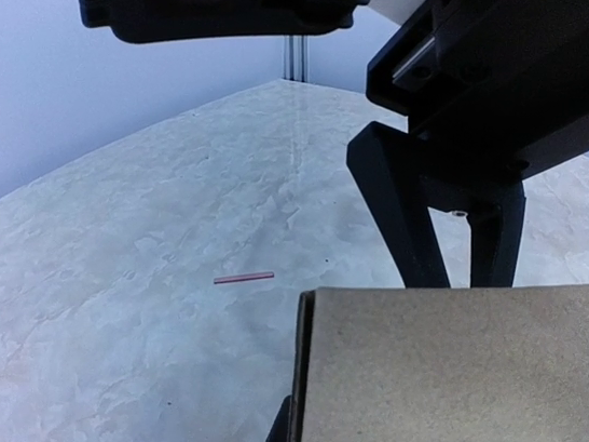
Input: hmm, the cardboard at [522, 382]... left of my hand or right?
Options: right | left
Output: right
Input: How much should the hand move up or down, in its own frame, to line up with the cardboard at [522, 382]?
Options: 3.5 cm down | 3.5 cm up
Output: 3.5 cm up
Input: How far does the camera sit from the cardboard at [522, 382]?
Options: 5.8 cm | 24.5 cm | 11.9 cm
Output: 5.8 cm
